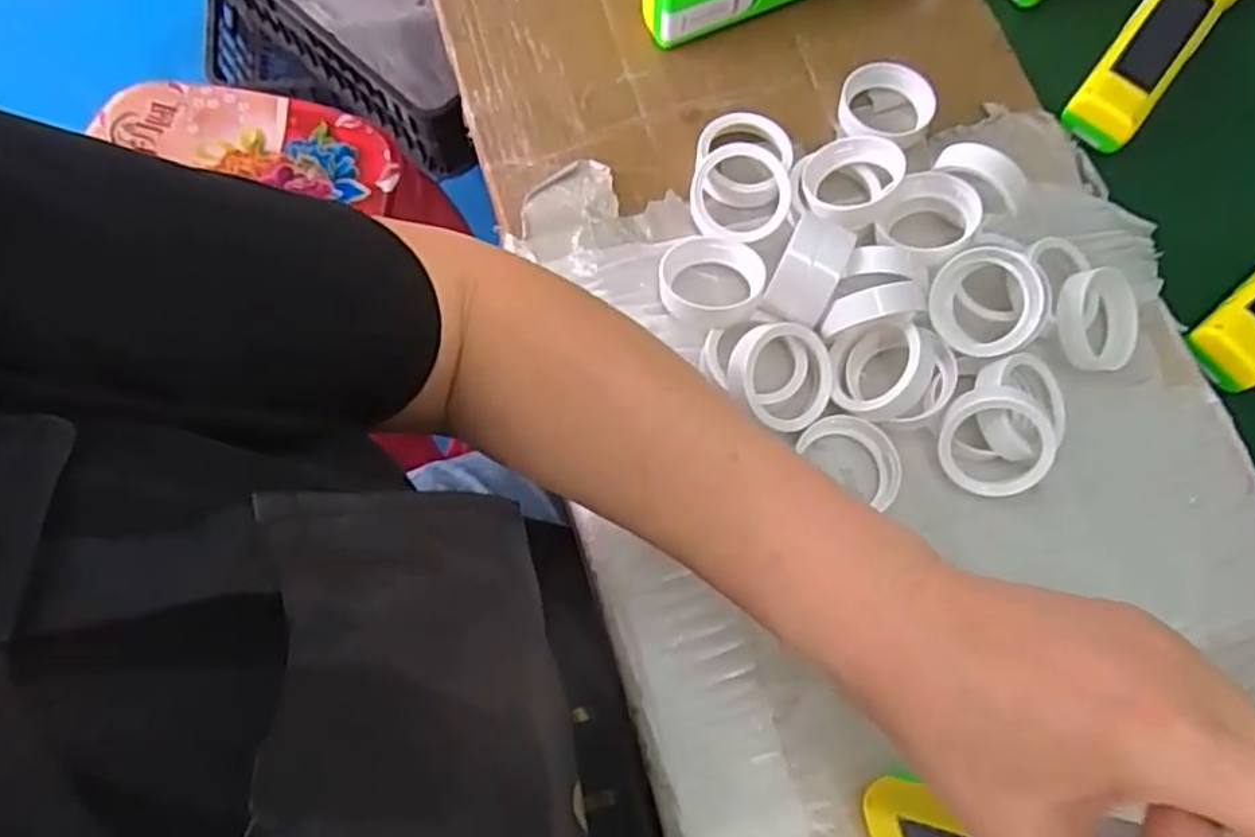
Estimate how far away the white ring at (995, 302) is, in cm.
40.1
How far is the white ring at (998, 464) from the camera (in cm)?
38.3
